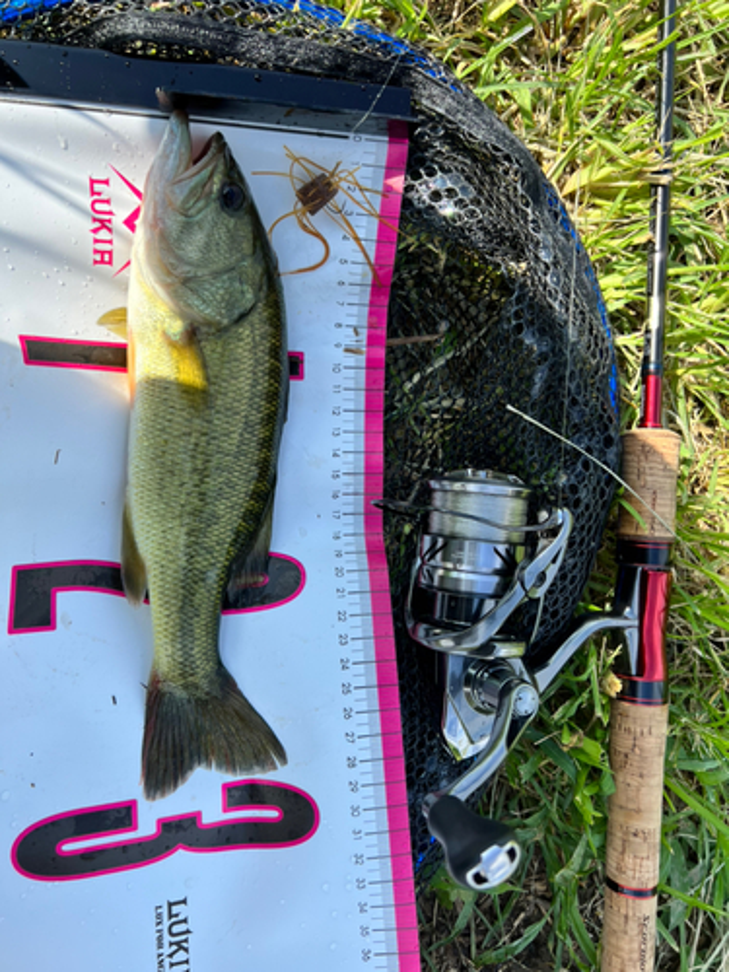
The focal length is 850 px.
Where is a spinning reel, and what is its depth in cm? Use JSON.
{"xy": [486, 644], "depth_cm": 37.5}
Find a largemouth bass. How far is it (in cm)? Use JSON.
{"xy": [199, 450], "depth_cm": 35.4}
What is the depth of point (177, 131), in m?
0.349
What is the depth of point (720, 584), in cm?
46.2
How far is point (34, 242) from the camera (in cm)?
36.2
